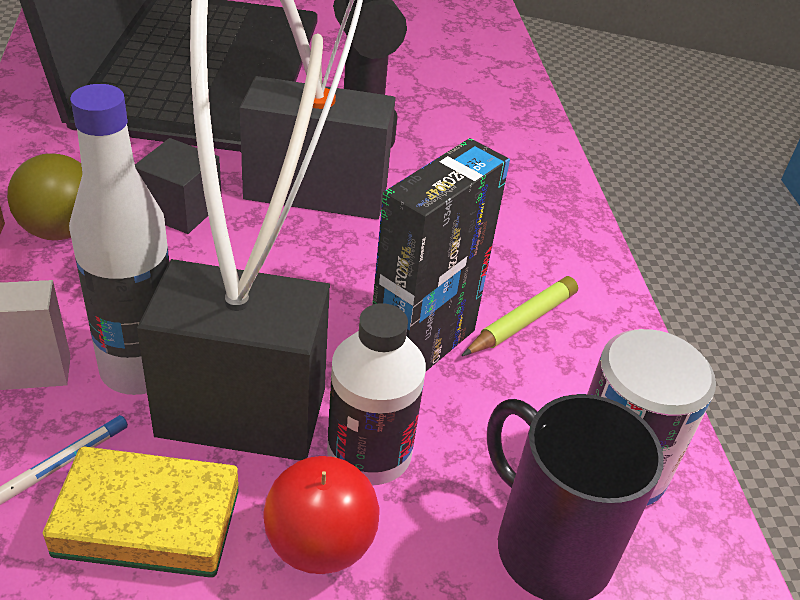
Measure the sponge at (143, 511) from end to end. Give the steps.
Real span: about 10.8 cm
Edges: (56, 500), (229, 522)
Apparent span = sqrt((229 - 56)^2 + (522 - 500)^2) = 174 px
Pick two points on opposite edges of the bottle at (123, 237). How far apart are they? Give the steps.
Real span: about 5.8 cm
Edges: (73, 248), (165, 229)
Apparent span = sqrt((165 - 73)^2 + (248 - 229)^2) = 94 px
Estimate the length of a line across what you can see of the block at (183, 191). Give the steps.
Real span: about 7.6 cm
Edges: (159, 145), (200, 222)
Apparent span = sqrt((200 - 159)^2 + (222 - 145)^2) = 87 px
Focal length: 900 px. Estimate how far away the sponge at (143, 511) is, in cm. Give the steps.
Depth = focal length * real span / apparent span = 900 * 10.8 / 174 = 55.9 cm
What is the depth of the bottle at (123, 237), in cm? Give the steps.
Depth = focal length * real span / apparent span = 900 * 5.8 / 94 = 55.5 cm
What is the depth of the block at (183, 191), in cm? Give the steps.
Depth = focal length * real span / apparent span = 900 * 7.6 / 87 = 78.6 cm
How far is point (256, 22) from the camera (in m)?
1.08
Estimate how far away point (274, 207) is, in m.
0.56
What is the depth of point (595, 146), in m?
2.54
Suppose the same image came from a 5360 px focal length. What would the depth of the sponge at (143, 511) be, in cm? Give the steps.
Depth = focal length * real span / apparent span = 5360 * 10.8 / 174 = 332.7 cm
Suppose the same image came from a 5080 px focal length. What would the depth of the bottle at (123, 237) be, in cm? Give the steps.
Depth = focal length * real span / apparent span = 5080 * 5.8 / 94 = 313.4 cm
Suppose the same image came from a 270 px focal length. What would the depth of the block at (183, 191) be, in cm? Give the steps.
Depth = focal length * real span / apparent span = 270 * 7.6 / 87 = 23.6 cm
